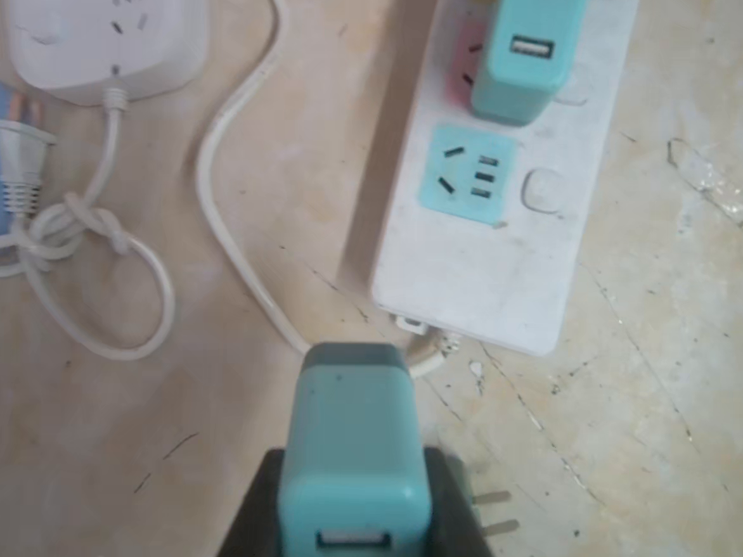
[request] Shove the empty socket away from the teal USB charger: does it go left or right in this picture?
[reply] Right.
[request] Name the side of the teal USB charger where the empty socket is, right or left.
[reply] Right.
[request] Using a depth slice that isolates whichever of the empty socket and the teal USB charger is nearer, would the slice exclude the teal USB charger?
[reply] No.
[request] To touch the teal USB charger, would the camera have to travel farther than the empty socket is from it?
[reply] No.
[request] If a waterline drawn on the image rose steadily from its bottom edge, which of the teal USB charger or the empty socket would it reach first?
[reply] The teal USB charger.
